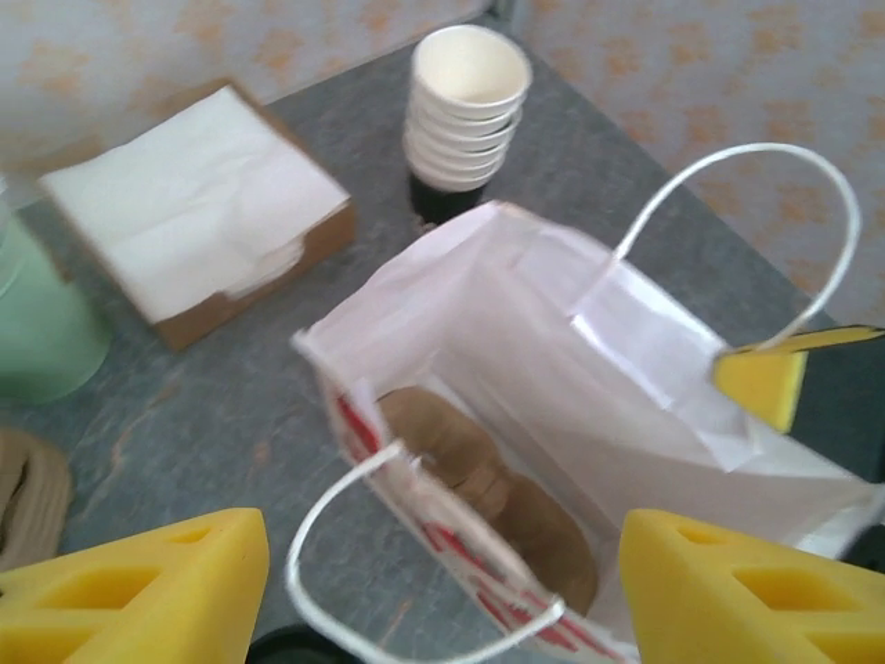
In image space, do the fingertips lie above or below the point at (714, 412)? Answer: below
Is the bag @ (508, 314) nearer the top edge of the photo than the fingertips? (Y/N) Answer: Y
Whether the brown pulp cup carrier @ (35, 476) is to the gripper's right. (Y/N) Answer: N
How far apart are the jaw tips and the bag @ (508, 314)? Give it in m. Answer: 0.238
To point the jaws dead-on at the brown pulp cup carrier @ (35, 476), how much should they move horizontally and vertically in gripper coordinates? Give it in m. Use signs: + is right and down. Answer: (-0.259, 0.159)
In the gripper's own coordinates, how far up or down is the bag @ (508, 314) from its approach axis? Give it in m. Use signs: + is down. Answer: 0.059
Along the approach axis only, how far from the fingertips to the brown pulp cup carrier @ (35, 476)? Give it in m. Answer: 0.196
